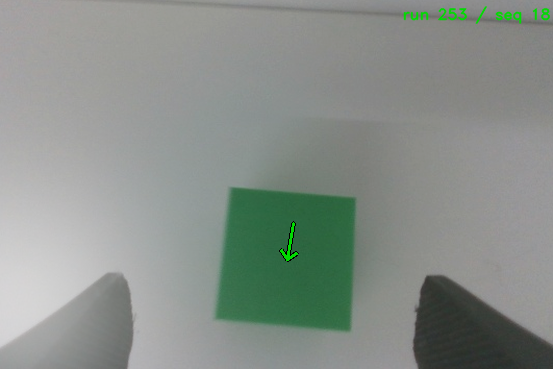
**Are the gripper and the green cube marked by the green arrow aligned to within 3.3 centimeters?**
yes

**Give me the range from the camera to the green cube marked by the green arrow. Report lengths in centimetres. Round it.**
18 centimeters

